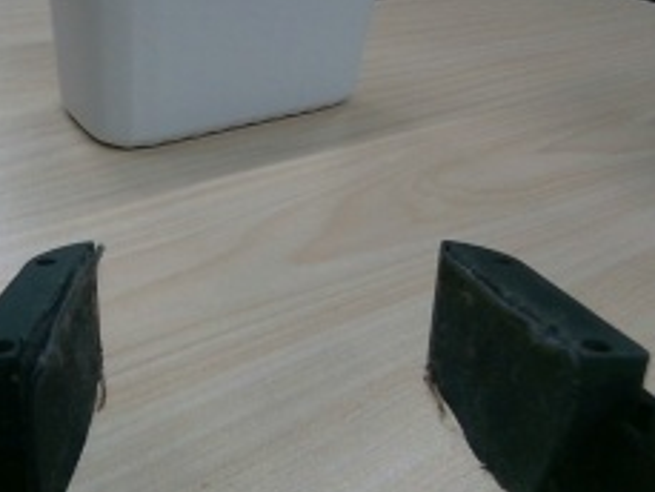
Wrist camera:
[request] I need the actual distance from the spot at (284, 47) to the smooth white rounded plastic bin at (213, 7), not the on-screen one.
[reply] Approx. 4.3 cm
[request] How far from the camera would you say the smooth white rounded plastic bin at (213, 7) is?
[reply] Approx. 23.3 cm
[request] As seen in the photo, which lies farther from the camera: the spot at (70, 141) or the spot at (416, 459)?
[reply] The spot at (70, 141)
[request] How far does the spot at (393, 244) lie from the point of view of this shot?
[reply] Approx. 22.8 cm
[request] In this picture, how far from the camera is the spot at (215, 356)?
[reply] Approx. 16.9 cm
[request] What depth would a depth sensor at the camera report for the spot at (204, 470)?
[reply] Approx. 14.0 cm
